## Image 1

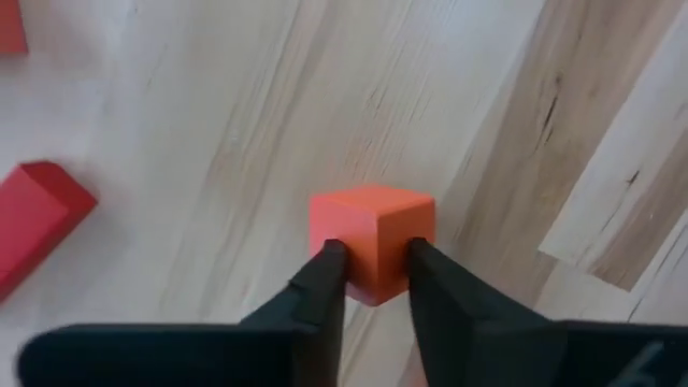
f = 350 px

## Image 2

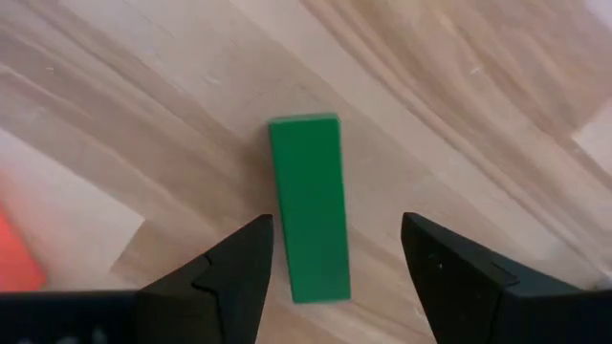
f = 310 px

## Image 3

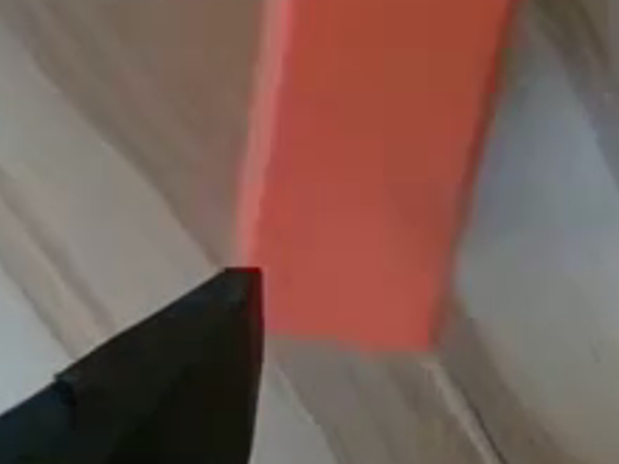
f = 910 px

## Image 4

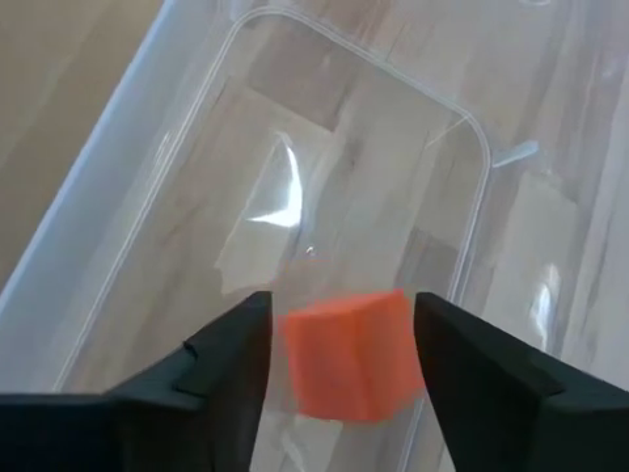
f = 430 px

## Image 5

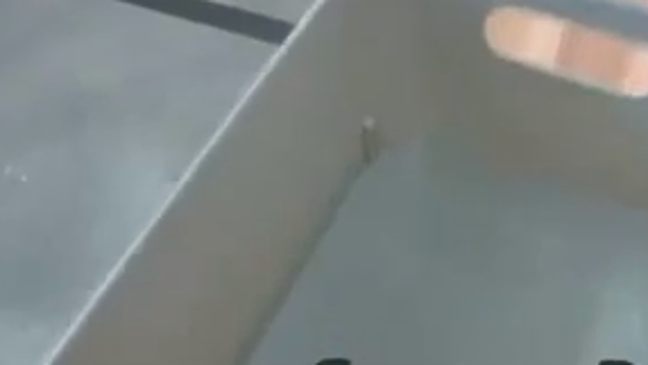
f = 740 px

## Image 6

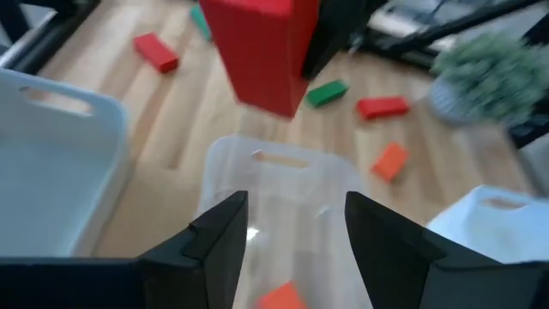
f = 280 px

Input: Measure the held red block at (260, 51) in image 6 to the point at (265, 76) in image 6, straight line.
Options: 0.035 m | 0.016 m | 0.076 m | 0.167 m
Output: 0.016 m
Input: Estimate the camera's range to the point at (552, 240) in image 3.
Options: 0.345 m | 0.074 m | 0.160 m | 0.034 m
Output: 0.160 m
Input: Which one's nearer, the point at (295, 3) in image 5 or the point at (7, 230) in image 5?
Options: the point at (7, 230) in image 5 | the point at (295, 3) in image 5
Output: the point at (7, 230) in image 5
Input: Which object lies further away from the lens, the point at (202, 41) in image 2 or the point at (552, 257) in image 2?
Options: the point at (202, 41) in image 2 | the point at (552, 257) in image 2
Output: the point at (552, 257) in image 2
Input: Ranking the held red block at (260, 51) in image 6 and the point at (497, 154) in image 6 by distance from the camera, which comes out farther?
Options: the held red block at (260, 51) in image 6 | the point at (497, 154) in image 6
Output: the point at (497, 154) in image 6
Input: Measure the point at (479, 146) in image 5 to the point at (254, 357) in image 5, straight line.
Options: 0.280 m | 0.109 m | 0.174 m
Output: 0.109 m
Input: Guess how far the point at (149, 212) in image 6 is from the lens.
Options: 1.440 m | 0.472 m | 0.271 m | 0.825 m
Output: 0.271 m
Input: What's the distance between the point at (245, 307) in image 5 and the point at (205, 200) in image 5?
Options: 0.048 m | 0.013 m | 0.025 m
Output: 0.048 m
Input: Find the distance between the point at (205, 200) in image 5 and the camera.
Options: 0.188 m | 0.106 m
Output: 0.188 m
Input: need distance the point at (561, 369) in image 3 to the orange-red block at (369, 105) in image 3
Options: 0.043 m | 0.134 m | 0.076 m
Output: 0.076 m
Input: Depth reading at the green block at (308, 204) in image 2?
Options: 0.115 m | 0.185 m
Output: 0.115 m
